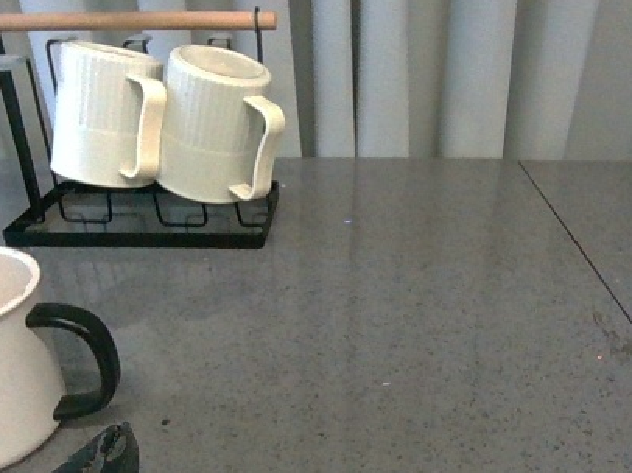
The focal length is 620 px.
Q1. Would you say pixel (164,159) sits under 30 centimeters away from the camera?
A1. Nope

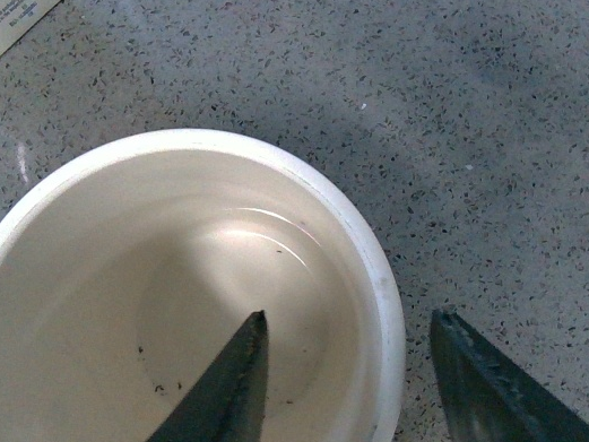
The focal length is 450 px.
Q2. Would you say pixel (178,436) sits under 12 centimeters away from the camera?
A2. Yep

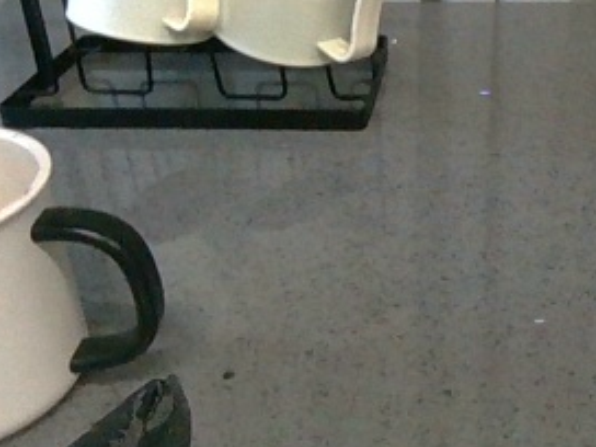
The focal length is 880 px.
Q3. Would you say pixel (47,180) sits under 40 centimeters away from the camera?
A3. Yep

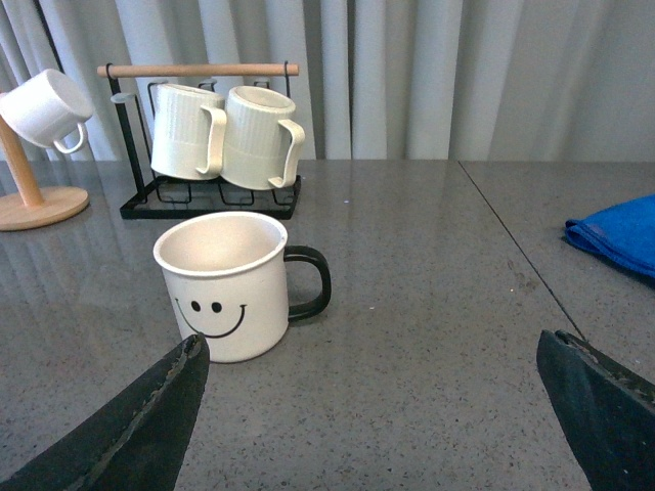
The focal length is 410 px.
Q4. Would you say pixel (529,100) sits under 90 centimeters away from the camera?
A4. Yep

